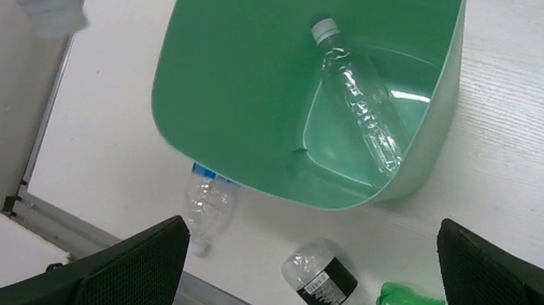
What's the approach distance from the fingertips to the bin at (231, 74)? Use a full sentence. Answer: Only counting the approach direction, the bin at (231, 74) is forward of the fingertip plane by 24.1 centimeters.
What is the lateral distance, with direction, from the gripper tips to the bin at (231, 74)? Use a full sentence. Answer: The arm's lateral step to align the jaws with the bin at (231, 74) is 8.7 centimeters to the left.
